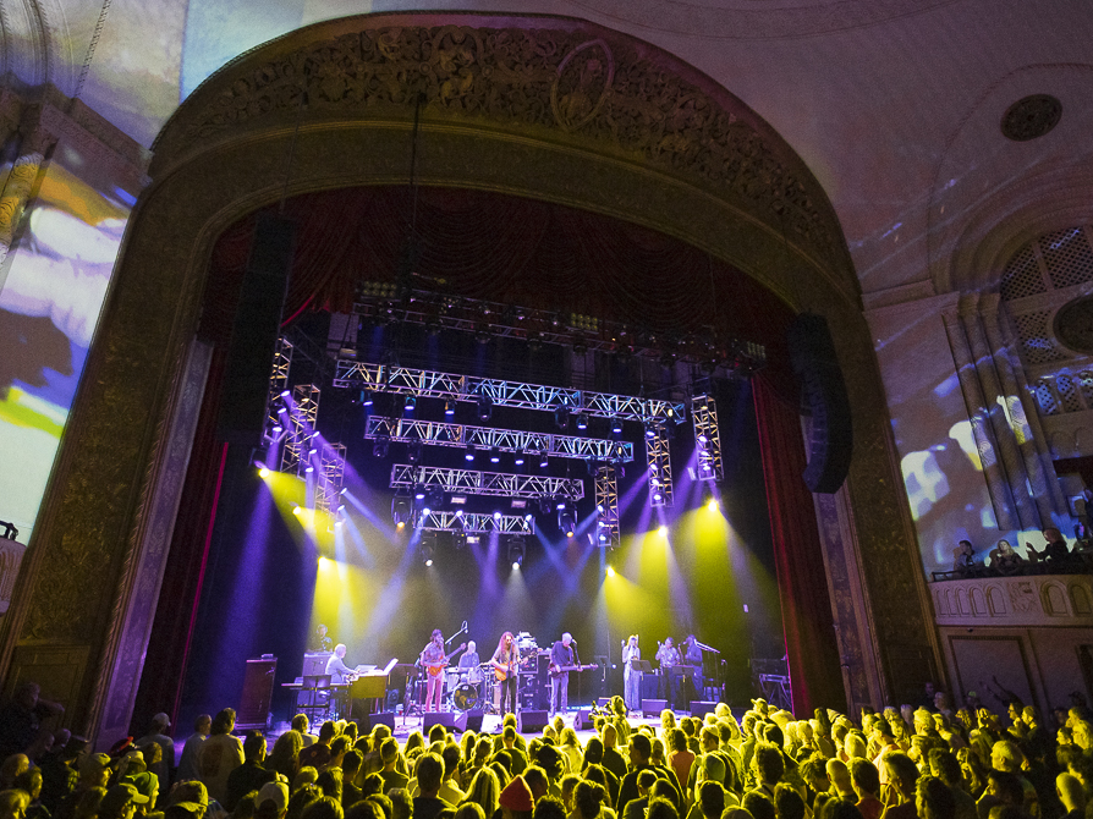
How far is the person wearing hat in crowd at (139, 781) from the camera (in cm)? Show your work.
Edges: (133, 751), (145, 814)
True size ≈ 28.4 cm
Size in pixels = √((145 - 133)² + (814 - 751)²) = 64 px
Focal length ≈ 660 px
Distance = focal length × true size / size in pixels = 660 × 28.4 / 64 = 292.9 cm
